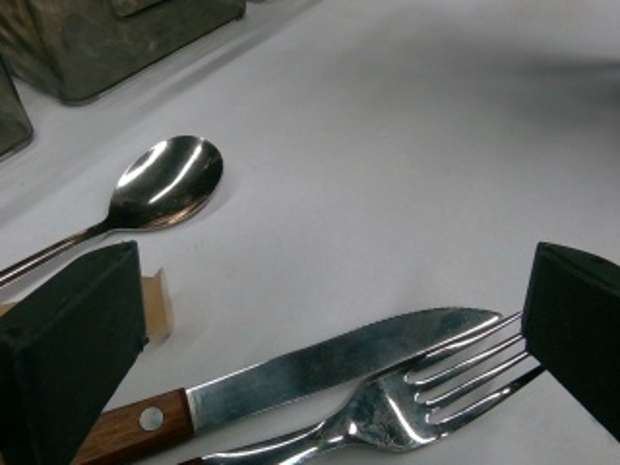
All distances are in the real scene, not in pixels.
Please determine how far apart pixel column 62, row 336 and pixel column 256, row 148 are. No need to be exact.
Answer: The segment joining pixel column 62, row 336 and pixel column 256, row 148 has a length of 148 mm.
which one closer to camera, pixel column 582, row 338 or pixel column 341, row 293?
Answer: Pixel column 582, row 338 and pixel column 341, row 293 differ in depth, and the closer of them is pixel column 582, row 338.
Give the depth of pixel column 469, row 167 relative to the camera. No need to be exact.
Answer: Pixel column 469, row 167 is at a depth of 211 mm.
how much behind pixel column 62, row 336 is pixel column 473, row 175
No need to be exact.
Answer: Pixel column 473, row 175 sits deeper in the scene than pixel column 62, row 336, by 143 mm.
